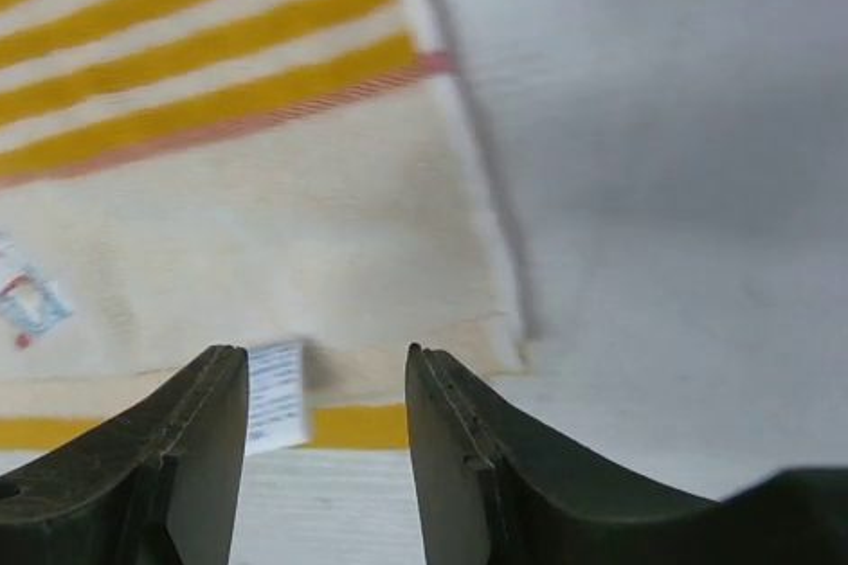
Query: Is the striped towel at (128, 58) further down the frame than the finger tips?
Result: Nope
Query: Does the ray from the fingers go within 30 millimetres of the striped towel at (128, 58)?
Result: Nope
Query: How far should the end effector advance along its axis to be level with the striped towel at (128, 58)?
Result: ~94 millimetres
